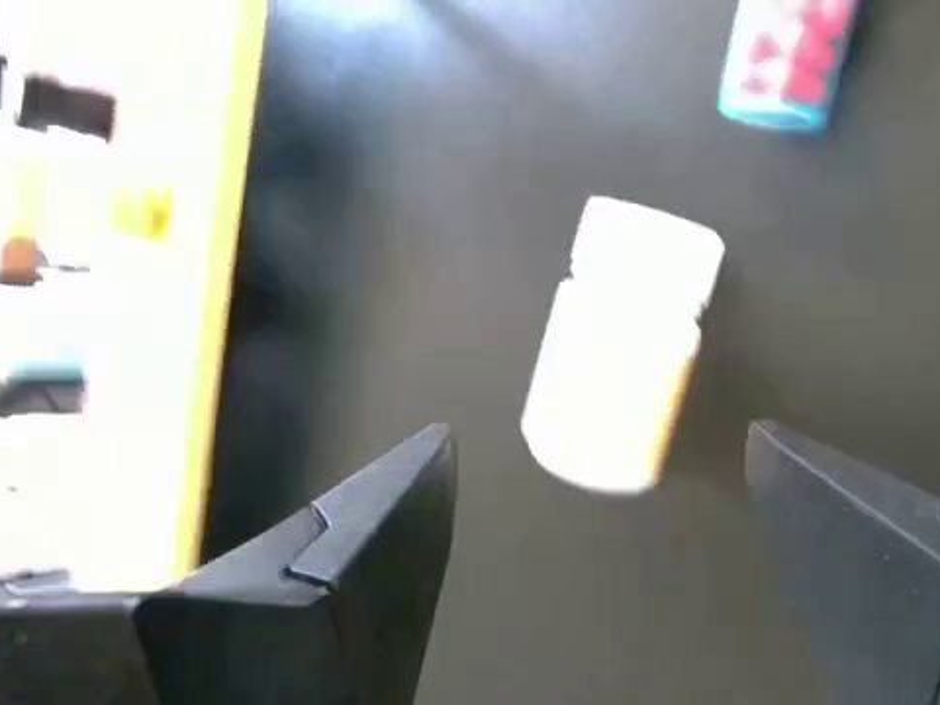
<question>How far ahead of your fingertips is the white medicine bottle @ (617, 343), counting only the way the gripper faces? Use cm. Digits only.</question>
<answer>3.9</answer>
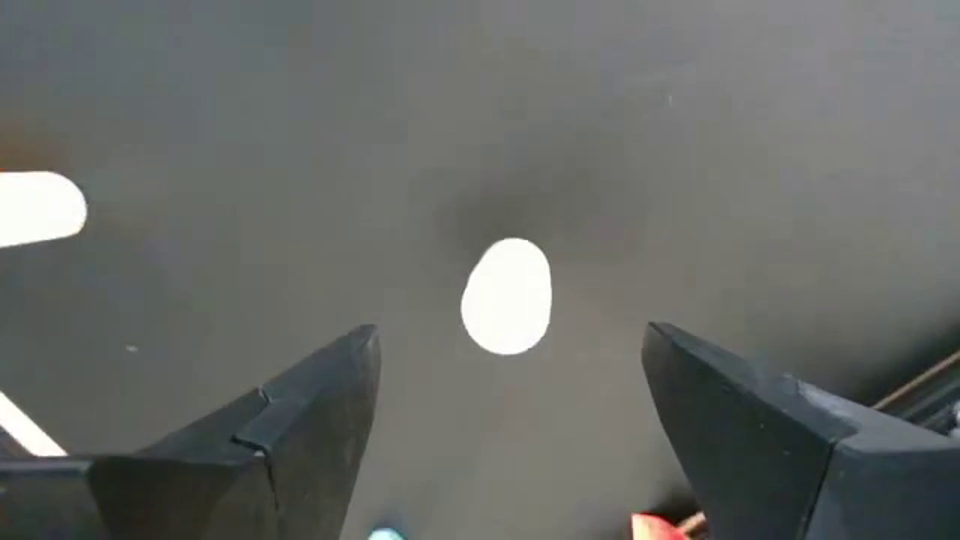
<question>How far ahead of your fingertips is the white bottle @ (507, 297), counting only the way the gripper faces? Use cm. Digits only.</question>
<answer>6.1</answer>
